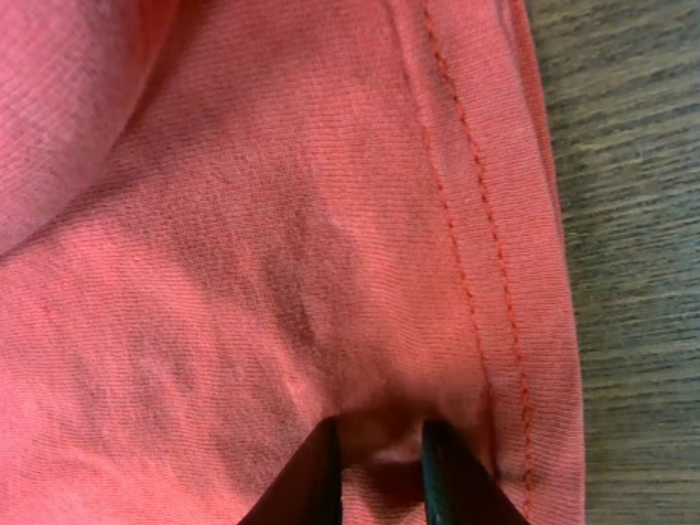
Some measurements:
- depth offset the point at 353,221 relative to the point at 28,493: -6 cm
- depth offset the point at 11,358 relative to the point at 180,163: 3 cm
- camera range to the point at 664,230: 7 cm
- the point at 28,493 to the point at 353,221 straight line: 12 cm
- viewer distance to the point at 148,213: 9 cm
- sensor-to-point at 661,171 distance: 7 cm
